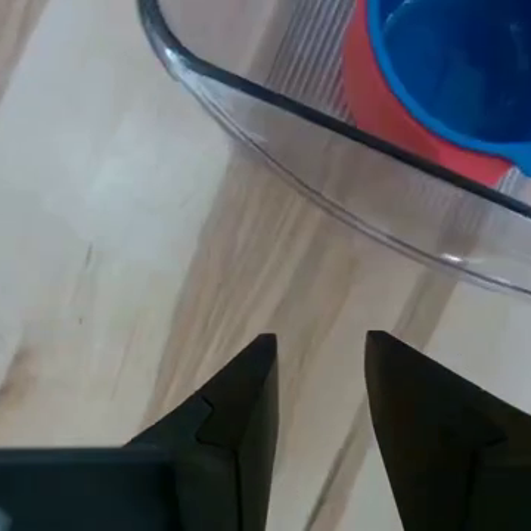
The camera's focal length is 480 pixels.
[request] Tell me how the hand must move, in its own frame, to be at the blue cup seen at (506, 68). Answer in cm. Write numbers in words.
[reply] right: eight centimetres / up: seven centimetres / forward: ten centimetres
